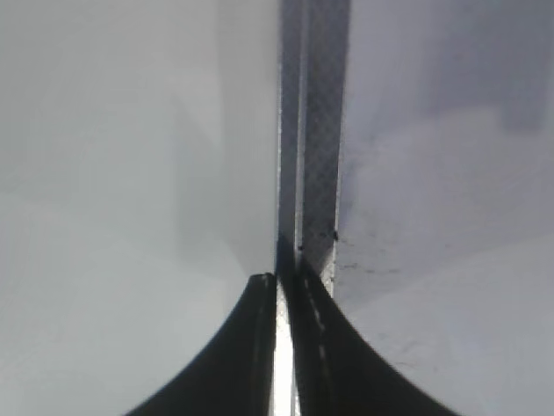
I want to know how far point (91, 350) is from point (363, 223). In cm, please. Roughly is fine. 9 cm
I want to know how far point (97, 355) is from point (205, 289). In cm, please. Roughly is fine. 4 cm
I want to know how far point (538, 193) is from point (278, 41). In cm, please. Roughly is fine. 7 cm
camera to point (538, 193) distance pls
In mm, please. 109 mm
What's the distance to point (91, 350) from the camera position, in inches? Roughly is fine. 5 in
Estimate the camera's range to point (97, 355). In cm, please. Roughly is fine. 13 cm
